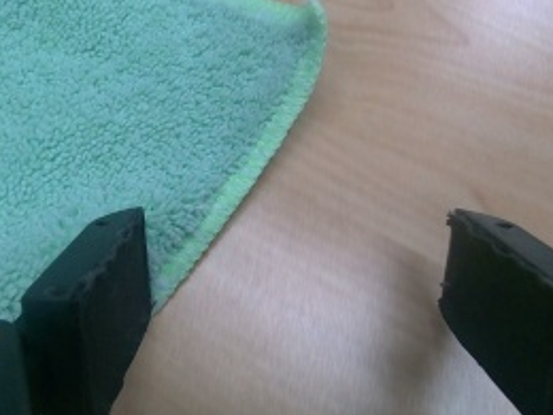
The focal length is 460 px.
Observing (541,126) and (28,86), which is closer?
(28,86)

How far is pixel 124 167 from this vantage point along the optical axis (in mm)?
101

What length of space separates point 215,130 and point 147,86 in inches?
0.91

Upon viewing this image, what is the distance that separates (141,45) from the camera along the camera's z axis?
0.123 meters

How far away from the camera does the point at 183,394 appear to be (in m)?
0.097

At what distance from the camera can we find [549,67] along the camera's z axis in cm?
14.2

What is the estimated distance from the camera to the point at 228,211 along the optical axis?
0.338 feet

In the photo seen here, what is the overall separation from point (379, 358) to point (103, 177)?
7.3 cm

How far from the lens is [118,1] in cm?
13.1

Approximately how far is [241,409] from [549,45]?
0.139m

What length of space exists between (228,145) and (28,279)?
0.165 ft

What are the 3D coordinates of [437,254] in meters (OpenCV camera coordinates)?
(0.039, 0.011, 0.115)

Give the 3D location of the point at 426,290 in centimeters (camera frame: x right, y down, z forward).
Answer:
(3.5, 2.0, 11.1)

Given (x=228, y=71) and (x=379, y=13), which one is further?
(x=379, y=13)

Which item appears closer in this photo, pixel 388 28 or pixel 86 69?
pixel 86 69

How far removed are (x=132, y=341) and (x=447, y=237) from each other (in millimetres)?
80

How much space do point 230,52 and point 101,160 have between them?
0.047 metres

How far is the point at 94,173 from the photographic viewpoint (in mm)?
100

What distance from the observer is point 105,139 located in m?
0.105

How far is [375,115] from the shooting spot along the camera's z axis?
0.425 ft

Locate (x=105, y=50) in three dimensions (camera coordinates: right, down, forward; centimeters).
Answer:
(-4.6, -4.2, 12.1)
